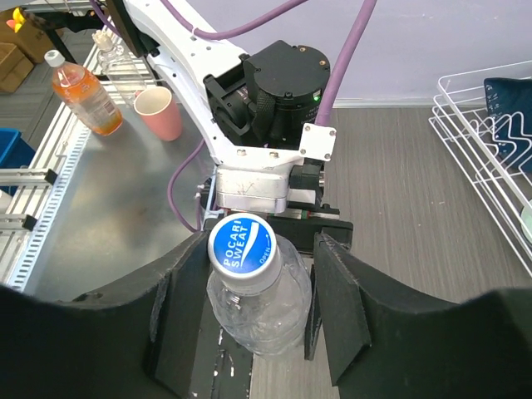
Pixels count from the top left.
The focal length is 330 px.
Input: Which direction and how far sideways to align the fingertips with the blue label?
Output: Left 0.3 inches.
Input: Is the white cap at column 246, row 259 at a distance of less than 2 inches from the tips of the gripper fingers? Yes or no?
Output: Yes.
